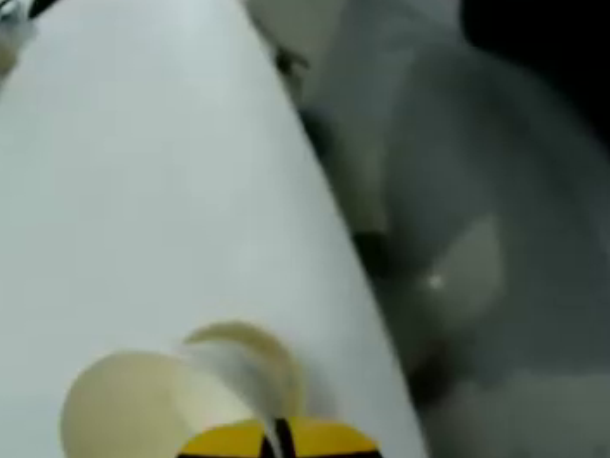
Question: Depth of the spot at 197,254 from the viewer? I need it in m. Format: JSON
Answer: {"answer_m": 0.287}

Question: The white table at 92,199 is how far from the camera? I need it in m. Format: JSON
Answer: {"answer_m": 0.321}

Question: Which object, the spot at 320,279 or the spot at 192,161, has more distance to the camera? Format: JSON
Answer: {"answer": "spot at 192,161"}

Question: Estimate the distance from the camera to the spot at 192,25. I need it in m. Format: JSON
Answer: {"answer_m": 0.418}

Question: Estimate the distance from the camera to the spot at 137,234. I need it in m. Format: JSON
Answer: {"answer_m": 0.300}

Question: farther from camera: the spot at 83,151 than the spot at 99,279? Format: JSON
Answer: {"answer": true}

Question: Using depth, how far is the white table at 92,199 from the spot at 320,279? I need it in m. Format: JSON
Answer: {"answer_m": 0.237}

